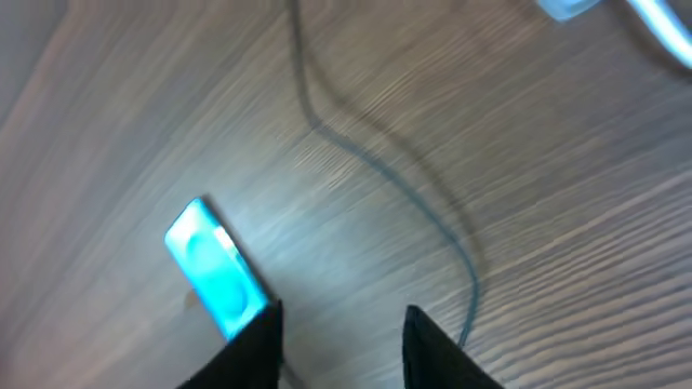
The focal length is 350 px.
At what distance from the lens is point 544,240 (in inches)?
9.21

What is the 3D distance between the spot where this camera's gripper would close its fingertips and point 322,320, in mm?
228

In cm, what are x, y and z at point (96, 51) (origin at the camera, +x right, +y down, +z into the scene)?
(-28.7, -16.6, 40.6)

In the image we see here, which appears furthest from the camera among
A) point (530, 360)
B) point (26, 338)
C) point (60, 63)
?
point (26, 338)

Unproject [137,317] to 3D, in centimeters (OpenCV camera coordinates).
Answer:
(-24.3, 14.7, 41.3)

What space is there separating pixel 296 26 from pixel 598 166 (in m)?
0.249

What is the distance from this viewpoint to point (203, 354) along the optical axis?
37.3 centimetres

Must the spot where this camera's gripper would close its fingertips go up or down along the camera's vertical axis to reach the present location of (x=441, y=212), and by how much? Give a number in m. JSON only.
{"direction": "up", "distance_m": 0.021}

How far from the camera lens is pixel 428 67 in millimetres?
256

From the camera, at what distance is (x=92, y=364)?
0.460 meters

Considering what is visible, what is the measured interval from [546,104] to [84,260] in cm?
53.6

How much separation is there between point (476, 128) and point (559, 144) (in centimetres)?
5.3

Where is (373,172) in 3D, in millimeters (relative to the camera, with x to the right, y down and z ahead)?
(25, -17, 279)

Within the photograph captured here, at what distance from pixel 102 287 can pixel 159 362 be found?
124 millimetres

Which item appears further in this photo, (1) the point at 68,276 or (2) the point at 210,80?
(1) the point at 68,276

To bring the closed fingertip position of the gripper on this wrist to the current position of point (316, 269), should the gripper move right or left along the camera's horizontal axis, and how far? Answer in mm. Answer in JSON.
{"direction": "left", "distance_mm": 23}

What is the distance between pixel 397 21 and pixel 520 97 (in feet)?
0.348

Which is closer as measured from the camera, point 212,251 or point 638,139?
point 638,139

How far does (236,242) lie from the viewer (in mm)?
342

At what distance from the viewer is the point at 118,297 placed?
426 mm

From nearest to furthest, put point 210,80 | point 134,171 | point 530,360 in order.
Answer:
point 530,360
point 210,80
point 134,171

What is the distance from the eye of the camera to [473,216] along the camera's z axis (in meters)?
0.251

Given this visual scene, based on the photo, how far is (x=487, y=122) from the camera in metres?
0.243

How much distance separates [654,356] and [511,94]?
0.186 m

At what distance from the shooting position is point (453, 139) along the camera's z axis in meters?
0.253

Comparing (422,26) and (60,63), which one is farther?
(60,63)

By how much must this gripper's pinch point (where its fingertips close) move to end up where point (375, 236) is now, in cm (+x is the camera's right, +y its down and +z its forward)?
(2.7, -0.1, 18.8)
